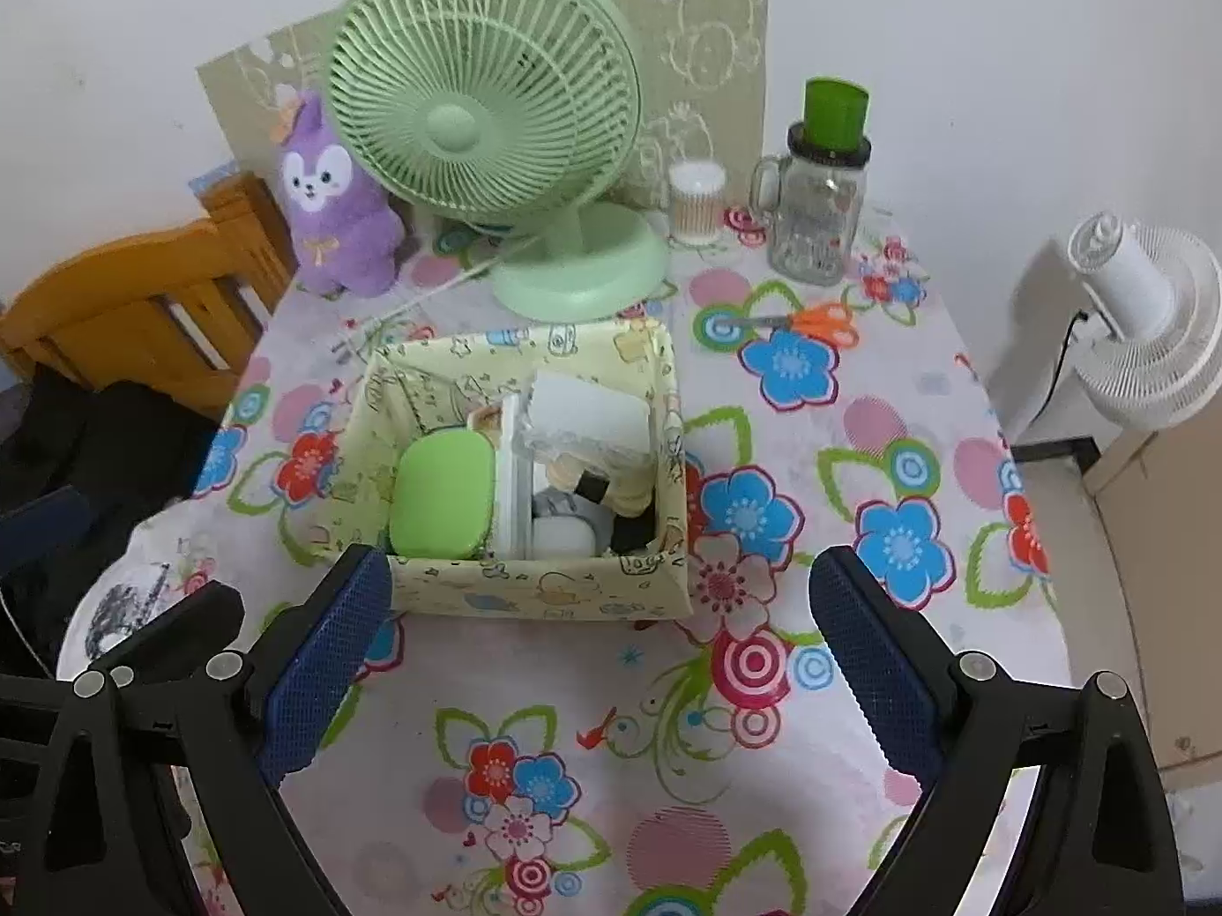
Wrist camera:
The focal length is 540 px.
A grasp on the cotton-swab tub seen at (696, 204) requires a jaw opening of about 5.5 centimeters.
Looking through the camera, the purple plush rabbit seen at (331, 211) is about 45.8 centimeters away.
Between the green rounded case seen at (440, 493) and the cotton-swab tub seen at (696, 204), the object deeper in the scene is the cotton-swab tub.
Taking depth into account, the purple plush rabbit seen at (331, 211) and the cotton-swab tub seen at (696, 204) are 35.1 centimeters apart.
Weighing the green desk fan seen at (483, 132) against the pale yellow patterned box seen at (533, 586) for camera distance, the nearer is the pale yellow patterned box.
